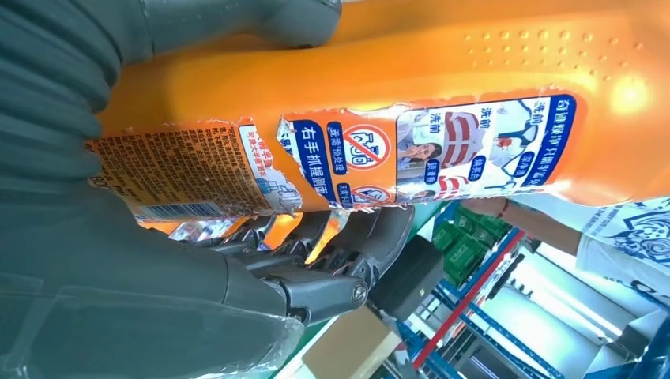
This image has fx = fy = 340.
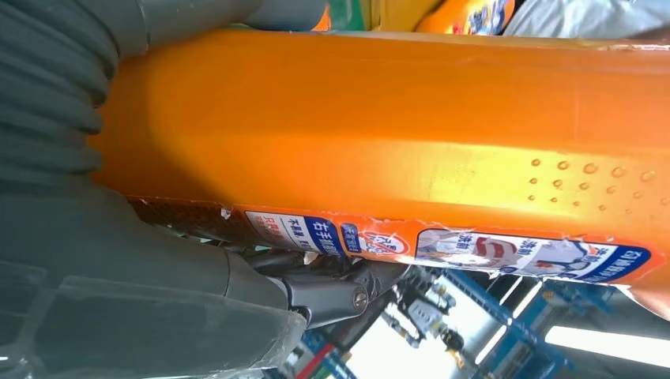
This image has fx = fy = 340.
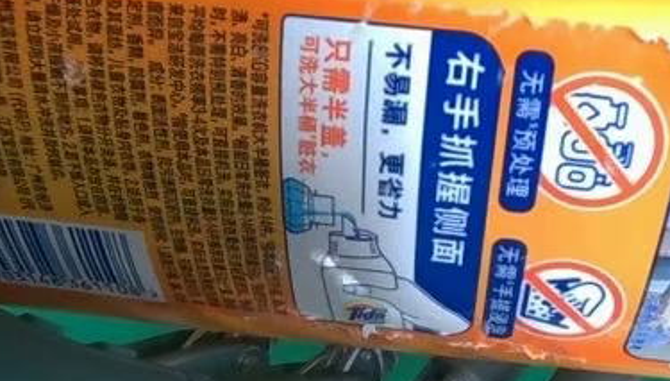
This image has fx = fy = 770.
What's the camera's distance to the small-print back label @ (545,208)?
9.8 centimeters

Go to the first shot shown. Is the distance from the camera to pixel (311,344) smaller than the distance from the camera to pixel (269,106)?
no

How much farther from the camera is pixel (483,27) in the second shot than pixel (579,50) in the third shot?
47.3 centimeters

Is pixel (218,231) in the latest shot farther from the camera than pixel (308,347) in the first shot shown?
no

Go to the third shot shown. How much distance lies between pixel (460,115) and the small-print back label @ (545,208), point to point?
1.7 centimeters

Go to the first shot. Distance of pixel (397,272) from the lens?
87.6 centimeters

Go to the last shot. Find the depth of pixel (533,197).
9.8 centimeters

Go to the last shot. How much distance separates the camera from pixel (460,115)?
9.5 centimeters

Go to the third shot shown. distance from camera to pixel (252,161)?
10.6 centimeters

